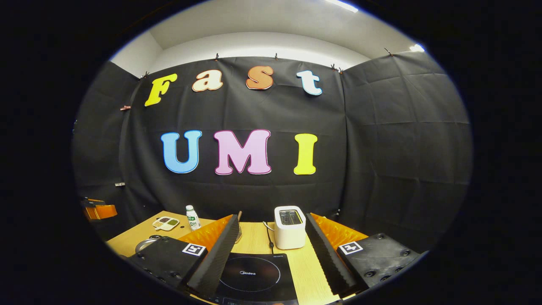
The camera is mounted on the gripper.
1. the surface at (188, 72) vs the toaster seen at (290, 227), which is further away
The surface at (188, 72).
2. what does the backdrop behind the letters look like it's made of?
it looks like black fabric, with visible creases and folds.
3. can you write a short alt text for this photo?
a fisheye view from a gripper over a table, with colorful letters spelling "fast umi" on a black backdrop.
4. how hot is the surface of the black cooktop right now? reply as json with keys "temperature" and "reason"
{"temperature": null, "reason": "can't tell how hot the cooktop is from a photo"}
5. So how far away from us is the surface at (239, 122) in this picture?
90.2 cm.
